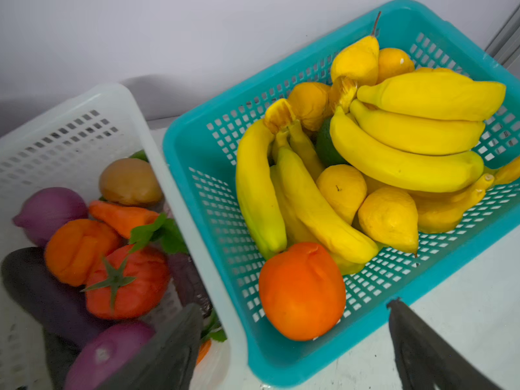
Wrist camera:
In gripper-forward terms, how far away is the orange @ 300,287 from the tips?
Something like 2.3 inches.
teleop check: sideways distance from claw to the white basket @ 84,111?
Best guess: 9.9 inches to the left.
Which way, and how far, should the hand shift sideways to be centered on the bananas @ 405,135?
Probably 4.0 inches to the right.
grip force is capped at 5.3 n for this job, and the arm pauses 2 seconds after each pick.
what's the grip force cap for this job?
5.3 n
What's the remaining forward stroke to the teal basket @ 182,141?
Roughly 7.1 inches ahead of the tips.
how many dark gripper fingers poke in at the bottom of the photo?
there are two dark gripper fingers.
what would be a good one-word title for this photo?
produce
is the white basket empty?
no, it has things in it
